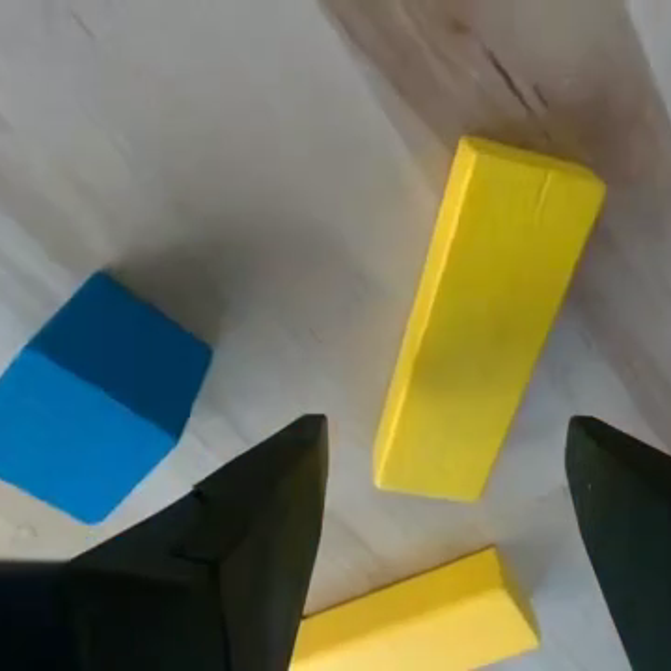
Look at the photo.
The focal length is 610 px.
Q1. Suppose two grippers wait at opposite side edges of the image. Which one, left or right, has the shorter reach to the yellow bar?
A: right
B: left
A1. A

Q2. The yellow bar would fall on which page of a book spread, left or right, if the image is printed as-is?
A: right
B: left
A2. A

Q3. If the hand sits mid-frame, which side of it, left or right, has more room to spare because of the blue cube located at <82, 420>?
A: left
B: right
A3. B

